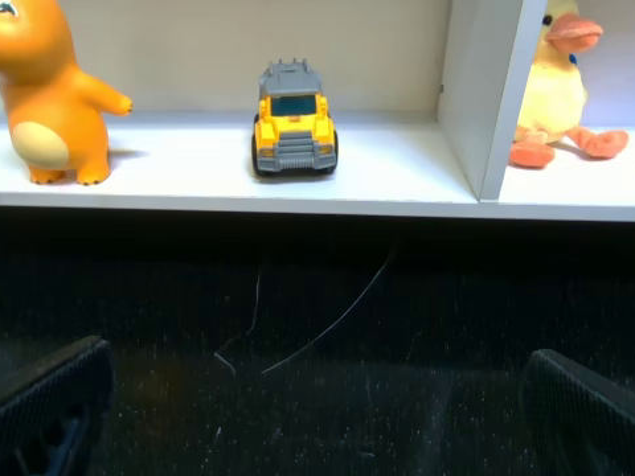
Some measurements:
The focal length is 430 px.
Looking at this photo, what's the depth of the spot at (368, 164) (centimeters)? Approximately 34.4 cm.
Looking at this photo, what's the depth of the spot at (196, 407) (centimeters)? Approximately 25.9 cm.
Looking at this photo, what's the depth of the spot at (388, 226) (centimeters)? Approximately 43.7 cm.
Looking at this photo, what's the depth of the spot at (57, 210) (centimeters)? Approximately 46.6 cm.
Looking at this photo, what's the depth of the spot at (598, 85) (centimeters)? Approximately 40.7 cm.
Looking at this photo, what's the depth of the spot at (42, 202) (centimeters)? Approximately 31.2 cm.
